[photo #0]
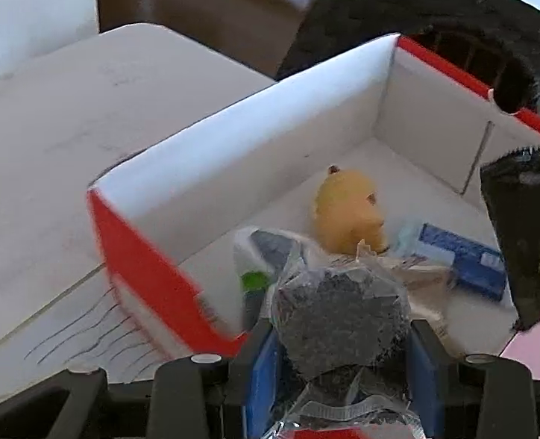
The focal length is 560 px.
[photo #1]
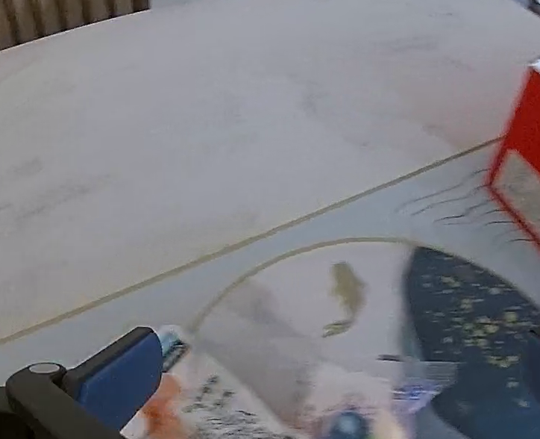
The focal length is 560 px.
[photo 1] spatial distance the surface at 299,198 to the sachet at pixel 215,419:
17.4 centimeters
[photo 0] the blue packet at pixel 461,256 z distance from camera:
39.7 centimeters
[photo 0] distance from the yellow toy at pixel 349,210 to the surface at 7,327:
25.1 centimeters
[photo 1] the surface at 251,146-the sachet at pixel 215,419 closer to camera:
the sachet at pixel 215,419
